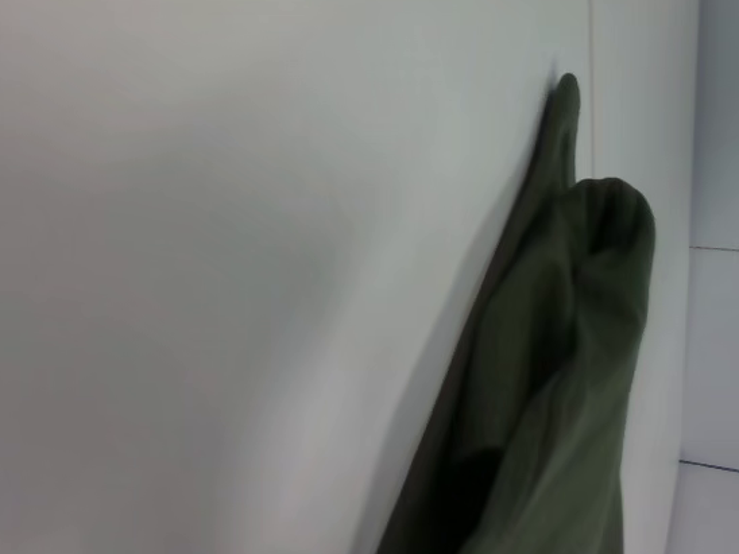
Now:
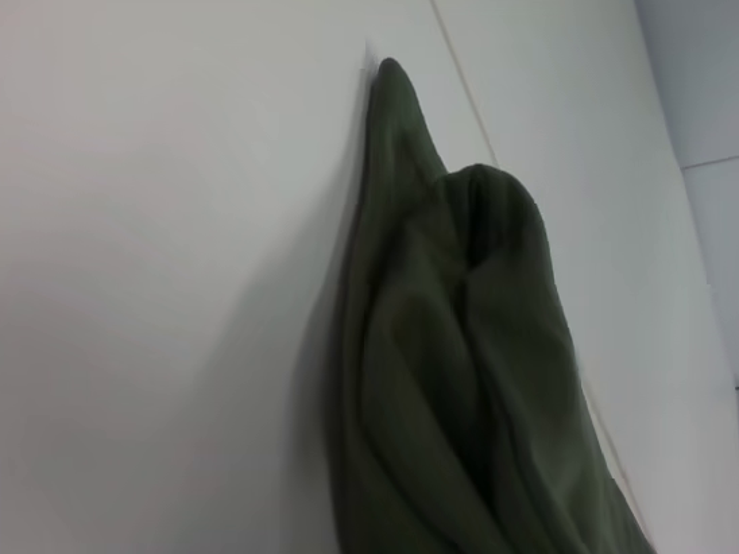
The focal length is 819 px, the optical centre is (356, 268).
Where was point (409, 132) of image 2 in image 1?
[568, 137]
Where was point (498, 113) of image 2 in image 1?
[604, 146]
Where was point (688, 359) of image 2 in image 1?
[657, 416]
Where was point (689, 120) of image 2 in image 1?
[711, 207]
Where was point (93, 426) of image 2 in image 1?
[397, 269]
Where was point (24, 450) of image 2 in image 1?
[374, 267]
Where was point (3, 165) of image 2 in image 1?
[403, 73]
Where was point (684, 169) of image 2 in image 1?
[691, 247]
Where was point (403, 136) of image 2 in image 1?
[565, 139]
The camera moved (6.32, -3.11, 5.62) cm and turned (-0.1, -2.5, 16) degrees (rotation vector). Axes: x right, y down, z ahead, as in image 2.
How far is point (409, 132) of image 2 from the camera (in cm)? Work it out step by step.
Same point in image 1: (568, 137)
Lens distortion: small
Without the rotation = (568, 137) rotated by (0.1, 2.5, -16) degrees = (561, 75)
Parallax in x = 561 - 409 = 152 px
Pixels from centre = 561 - 356 = 205 px
Depth = (focal length * move right - pixels from centre * move ahead) / parallax = (819 * 6.32 - 205 * 5.62) / 152 = (5176.08 - 1152.1) / 152 = 4023.98 / 152 = 26.5 cm
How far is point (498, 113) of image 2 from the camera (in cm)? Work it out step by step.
Same point in image 1: (604, 146)
Lens distortion: small
Without the rotation = (604, 146) rotated by (0.1, 2.5, -16) degrees = (599, 73)
Parallax in x = 599 - 498 = 101 px
Pixels from centre = 599 - 356 = 243 px
Depth = (focal length * move right - pixels from centre * move ahead) / parallax = (819 * 6.32 - 243 * 5.62) / 101 = (5176.08 - 1365.66) / 101 = 3810.42 / 101 = 37.7 cm
